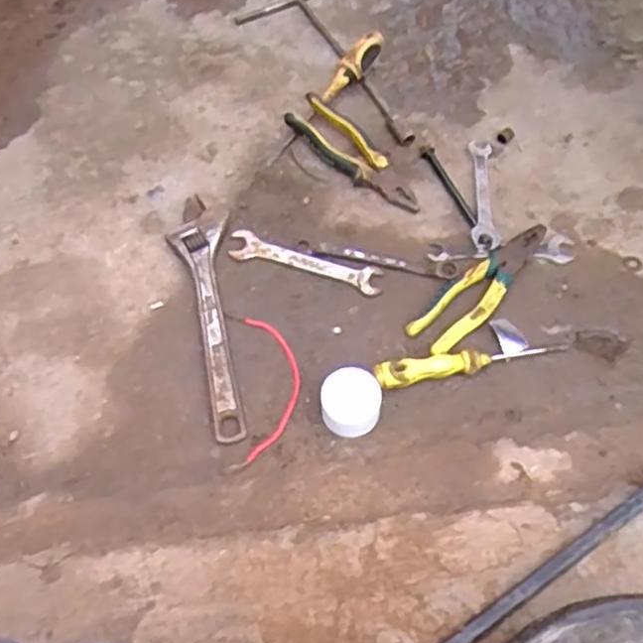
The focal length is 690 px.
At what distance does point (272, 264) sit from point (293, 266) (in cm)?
2.3

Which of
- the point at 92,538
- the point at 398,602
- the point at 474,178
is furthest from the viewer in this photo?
the point at 474,178

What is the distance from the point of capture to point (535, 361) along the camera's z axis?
70.2 cm

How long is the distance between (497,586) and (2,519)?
1.482 ft

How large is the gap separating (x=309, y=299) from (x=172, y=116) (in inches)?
11.50

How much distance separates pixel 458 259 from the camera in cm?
74.6

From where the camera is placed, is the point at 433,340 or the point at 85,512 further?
the point at 433,340

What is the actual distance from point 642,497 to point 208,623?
15.33 inches

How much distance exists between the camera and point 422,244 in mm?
764

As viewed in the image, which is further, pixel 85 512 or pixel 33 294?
pixel 33 294

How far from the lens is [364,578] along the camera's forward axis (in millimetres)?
589

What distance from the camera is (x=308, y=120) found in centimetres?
80.7

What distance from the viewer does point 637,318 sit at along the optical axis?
2.370 feet

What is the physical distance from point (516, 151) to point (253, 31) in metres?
0.36

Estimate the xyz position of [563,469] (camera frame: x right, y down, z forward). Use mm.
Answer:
(228, 140, 650)

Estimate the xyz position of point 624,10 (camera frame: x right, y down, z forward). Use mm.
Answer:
(389, -399, 879)

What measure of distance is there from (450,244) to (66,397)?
436mm

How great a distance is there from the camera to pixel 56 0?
0.90m

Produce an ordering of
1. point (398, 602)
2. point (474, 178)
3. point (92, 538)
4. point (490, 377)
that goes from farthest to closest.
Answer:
point (474, 178), point (490, 377), point (92, 538), point (398, 602)

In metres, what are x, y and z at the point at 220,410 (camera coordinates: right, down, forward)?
(-0.100, 0.088, 0.682)

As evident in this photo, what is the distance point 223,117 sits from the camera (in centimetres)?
82.7

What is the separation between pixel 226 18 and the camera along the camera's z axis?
0.88m
